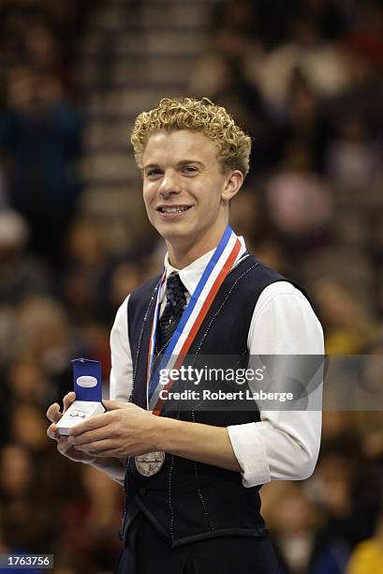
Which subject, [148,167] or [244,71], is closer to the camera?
[148,167]

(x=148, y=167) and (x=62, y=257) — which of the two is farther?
(x=62, y=257)

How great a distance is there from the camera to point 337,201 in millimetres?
16781

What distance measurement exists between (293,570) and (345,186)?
7.28 metres

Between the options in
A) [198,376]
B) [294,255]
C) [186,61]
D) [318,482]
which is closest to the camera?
[198,376]

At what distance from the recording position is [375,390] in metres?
11.4

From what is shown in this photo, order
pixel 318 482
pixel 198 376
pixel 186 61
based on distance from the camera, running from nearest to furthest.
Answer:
pixel 198 376 → pixel 318 482 → pixel 186 61

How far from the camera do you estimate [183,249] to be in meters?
5.87

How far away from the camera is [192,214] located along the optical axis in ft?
18.8

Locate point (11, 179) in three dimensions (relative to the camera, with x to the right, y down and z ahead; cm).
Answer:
(-129, -77, 1700)

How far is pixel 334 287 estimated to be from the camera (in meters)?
13.9

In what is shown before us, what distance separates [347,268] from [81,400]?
10.6m

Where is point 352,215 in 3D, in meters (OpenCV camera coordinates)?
(1.14, -0.51, 16.84)

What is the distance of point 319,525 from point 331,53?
25.7 ft

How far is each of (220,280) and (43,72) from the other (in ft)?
41.3

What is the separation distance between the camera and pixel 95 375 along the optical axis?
5.35 metres

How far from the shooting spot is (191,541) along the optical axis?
5445 millimetres

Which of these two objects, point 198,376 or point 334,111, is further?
point 334,111

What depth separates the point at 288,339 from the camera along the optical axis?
5.36 metres

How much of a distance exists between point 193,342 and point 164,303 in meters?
0.37

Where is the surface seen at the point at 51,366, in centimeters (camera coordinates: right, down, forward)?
(-82, 46, 1395)

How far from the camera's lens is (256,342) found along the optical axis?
5441 mm

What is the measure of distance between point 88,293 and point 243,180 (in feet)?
31.7
